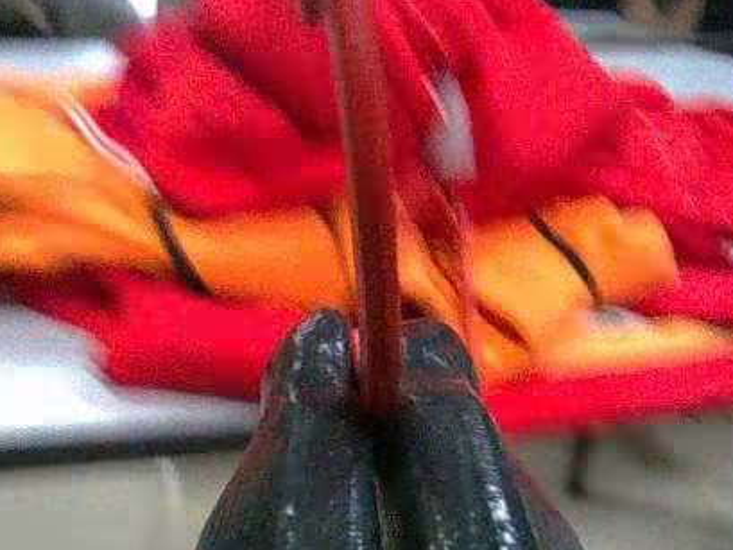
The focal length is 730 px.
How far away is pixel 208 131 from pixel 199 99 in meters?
0.01

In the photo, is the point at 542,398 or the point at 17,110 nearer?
the point at 542,398

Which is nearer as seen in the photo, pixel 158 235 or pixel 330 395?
pixel 330 395

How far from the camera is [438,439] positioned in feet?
0.22

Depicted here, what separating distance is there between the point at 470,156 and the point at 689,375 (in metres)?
0.11

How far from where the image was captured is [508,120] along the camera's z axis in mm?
286

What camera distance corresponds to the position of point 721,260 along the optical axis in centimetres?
31.0

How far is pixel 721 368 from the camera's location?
0.24 metres

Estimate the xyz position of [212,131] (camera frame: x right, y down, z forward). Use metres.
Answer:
(-0.053, -0.049, 0.250)

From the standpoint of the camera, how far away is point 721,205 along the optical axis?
0.33m

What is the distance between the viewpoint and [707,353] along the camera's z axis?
0.25m

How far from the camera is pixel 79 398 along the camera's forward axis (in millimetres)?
208

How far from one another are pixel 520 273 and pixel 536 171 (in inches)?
2.08

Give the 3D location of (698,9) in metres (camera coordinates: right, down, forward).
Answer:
(0.476, -0.382, 1.104)

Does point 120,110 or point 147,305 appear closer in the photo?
point 147,305

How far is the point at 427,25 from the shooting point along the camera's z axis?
0.27 m
